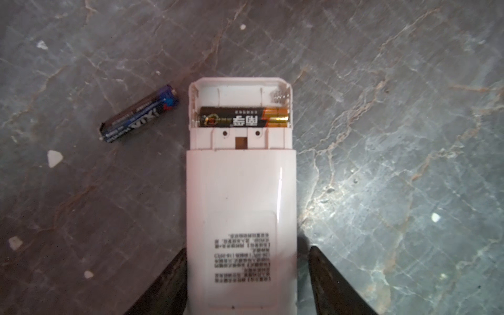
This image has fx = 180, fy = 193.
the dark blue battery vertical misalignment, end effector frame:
up: 2.6 in
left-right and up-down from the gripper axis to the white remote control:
left: 0.1 in and up: 1.5 in
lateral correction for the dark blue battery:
left
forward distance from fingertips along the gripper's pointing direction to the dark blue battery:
1.2 in
